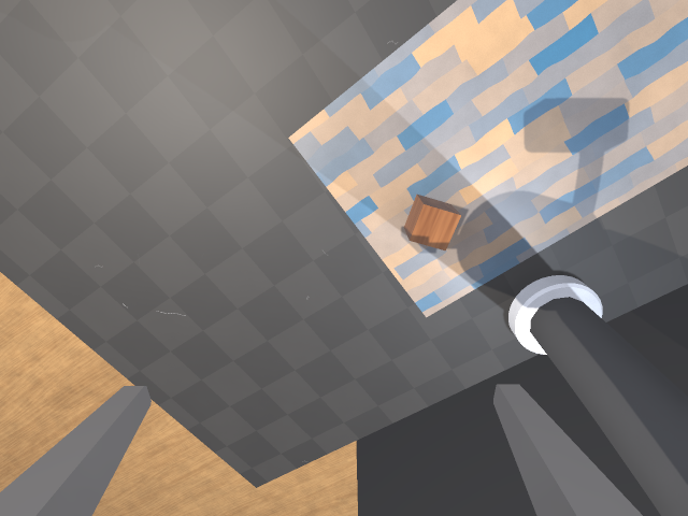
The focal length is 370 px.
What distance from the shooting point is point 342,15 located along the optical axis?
0.291 meters

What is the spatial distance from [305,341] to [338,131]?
232mm

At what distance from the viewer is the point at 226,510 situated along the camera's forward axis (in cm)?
158.5

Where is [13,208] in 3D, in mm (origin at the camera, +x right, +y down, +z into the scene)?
(-324, -49, 359)

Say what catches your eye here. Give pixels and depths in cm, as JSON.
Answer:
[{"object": "block", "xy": [431, 223], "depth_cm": 32.4}]

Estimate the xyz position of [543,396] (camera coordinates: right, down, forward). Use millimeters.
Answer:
(379, 263, 696)

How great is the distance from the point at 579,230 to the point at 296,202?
282 mm

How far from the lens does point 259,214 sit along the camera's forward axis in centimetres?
35.9

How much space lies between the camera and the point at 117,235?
0.370 m

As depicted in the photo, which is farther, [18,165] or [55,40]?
[18,165]

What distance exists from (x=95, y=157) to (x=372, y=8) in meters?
0.278

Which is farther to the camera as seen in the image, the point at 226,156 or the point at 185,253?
the point at 185,253

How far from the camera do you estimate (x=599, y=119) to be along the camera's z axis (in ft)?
1.053

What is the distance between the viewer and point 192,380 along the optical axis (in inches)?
17.57

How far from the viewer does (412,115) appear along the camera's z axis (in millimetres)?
321

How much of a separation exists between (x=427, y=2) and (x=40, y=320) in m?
1.447

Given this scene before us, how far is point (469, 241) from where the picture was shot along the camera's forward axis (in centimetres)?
36.9

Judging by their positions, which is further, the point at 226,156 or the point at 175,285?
the point at 175,285
